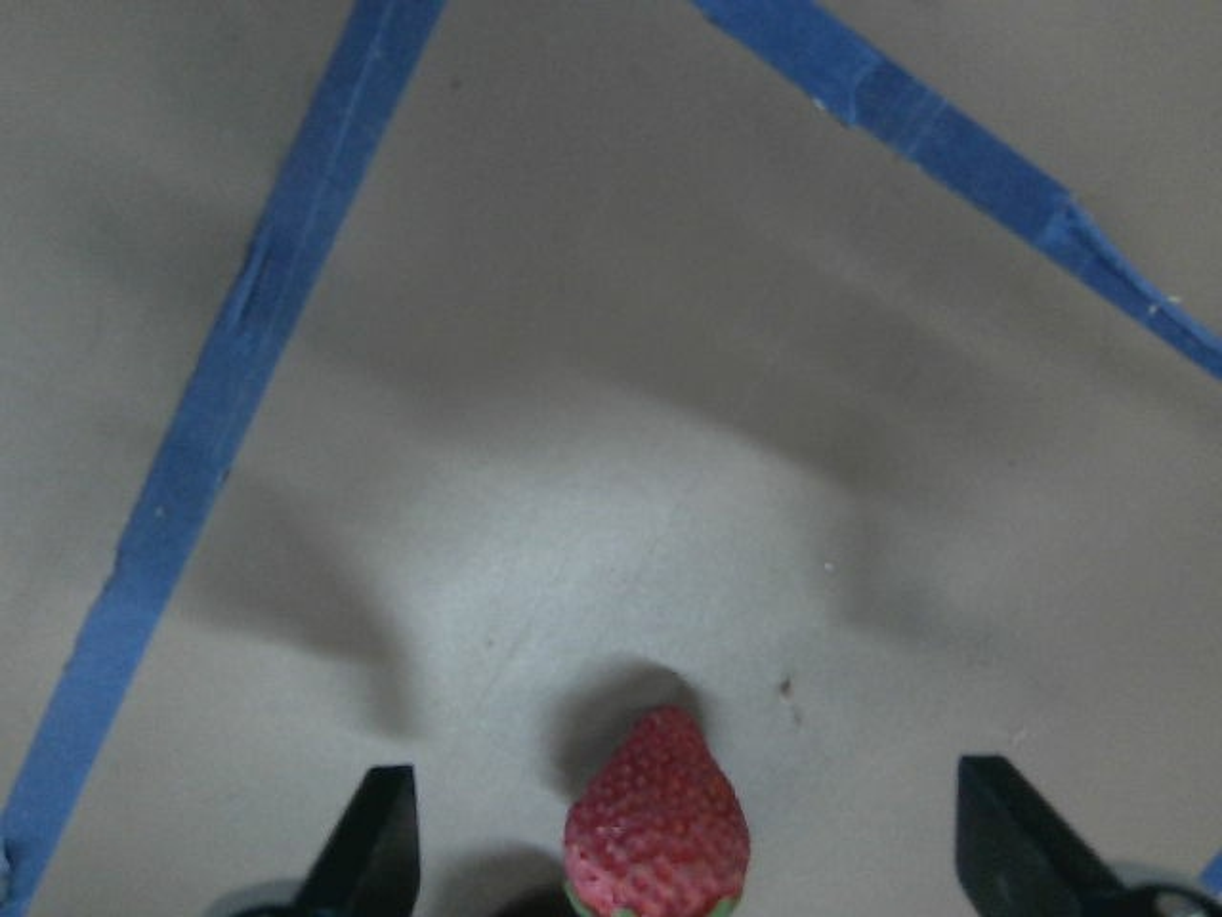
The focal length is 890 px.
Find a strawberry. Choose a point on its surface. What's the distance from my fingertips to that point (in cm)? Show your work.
Where the fingertips would meet: at (681, 780), depth ≈ 16.0 cm
Strawberry: at (655, 831), depth ≈ 14.4 cm
Ahead = object depth − fingertip depth = 14.4 − 16.0 = -1.6 cm
Right of the fingertips ≈ -0.5 cm
Down from the fingertips ≈ 0.3 cm
Total distance = √(ahead² + right² + down²) = √((-1.6)² + (-0.5)² + 0.3²) = 1.7 cm
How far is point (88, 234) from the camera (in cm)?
12.0
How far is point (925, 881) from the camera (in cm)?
19.0
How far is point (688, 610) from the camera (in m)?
0.157
